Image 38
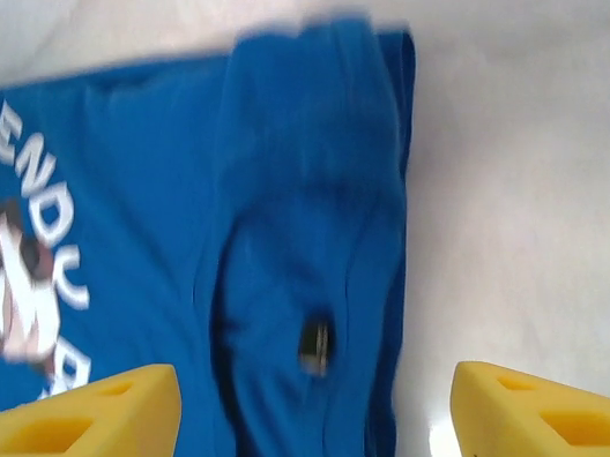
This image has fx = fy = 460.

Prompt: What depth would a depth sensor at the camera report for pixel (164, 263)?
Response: 0.20 m.

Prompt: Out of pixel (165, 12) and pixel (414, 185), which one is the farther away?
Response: Pixel (165, 12).

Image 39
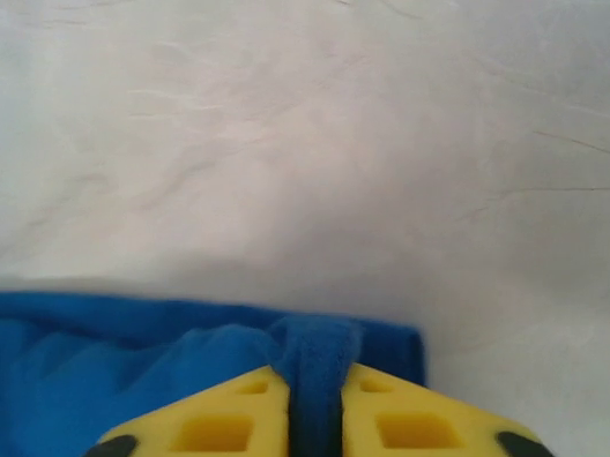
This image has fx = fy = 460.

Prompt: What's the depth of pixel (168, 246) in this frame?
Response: 0.17 m.

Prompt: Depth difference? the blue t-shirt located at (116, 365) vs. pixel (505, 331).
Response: 0.06 m.

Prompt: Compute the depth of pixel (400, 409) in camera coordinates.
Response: 0.07 m.

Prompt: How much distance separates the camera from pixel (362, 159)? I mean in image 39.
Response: 0.13 m.

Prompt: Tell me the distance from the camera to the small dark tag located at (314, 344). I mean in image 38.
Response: 0.16 m.

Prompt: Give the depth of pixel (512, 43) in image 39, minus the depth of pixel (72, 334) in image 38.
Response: -0.13 m.

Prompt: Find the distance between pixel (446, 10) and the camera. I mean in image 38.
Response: 0.16 m.

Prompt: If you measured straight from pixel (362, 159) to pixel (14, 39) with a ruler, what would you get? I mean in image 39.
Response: 0.18 m.

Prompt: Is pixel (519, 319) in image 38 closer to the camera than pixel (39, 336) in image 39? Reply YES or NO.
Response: YES.

